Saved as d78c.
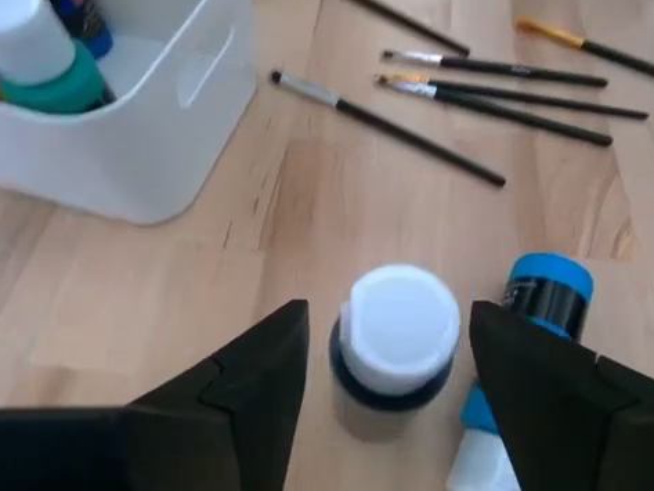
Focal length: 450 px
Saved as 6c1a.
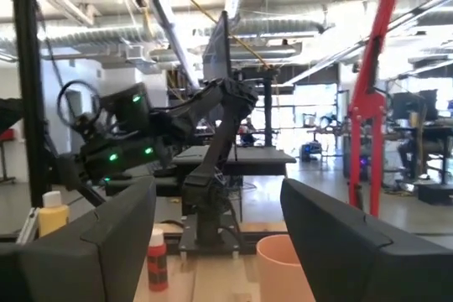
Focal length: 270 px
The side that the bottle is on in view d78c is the left.
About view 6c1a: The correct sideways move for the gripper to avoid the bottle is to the right.
